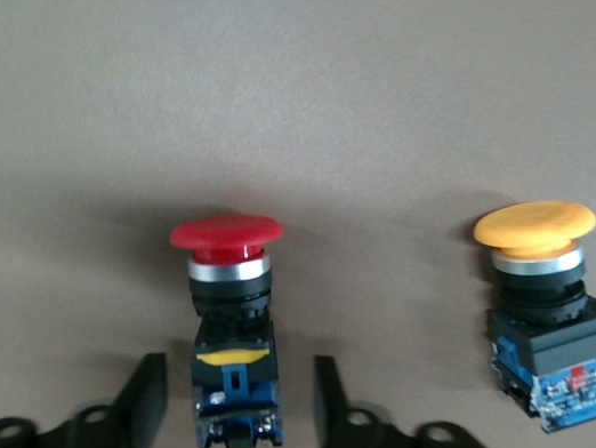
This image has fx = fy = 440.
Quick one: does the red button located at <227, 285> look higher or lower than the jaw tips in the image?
higher
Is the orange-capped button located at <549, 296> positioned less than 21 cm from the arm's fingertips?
yes
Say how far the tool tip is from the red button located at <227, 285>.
4.2 cm
